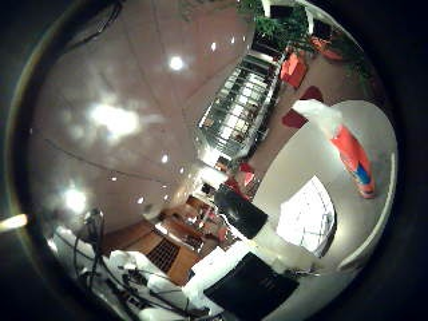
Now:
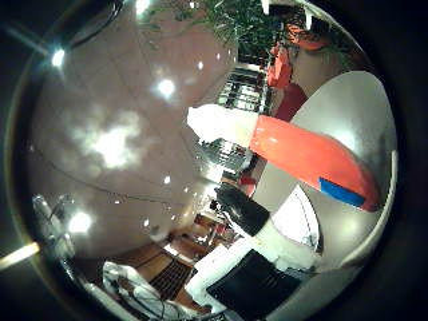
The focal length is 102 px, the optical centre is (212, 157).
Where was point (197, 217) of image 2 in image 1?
[189, 198]
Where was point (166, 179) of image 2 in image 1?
[164, 159]
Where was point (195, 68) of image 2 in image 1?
[207, 49]
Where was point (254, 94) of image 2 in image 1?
[262, 84]
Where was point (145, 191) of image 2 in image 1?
[142, 169]
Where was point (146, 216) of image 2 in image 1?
[141, 194]
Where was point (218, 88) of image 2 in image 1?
[227, 73]
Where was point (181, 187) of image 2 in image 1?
[177, 168]
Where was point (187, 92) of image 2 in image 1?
[196, 72]
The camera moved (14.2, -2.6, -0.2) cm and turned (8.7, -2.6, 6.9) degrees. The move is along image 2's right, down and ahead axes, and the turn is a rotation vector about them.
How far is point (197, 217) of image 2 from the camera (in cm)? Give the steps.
Same point in image 1: (189, 198)
Lens distortion: too large to triangulate
Depth ≈ 576.8 cm
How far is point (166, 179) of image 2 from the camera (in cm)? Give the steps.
Same point in image 1: (164, 159)
Lens distortion: small
With the camera's turn undone = (164, 159) rotated by (-8.7, 2.6, -6.9) degrees = (170, 180)
Disparity in x = 170 - 166 = 4 px, too small to triangulate
Depth ≈ 343.0 cm
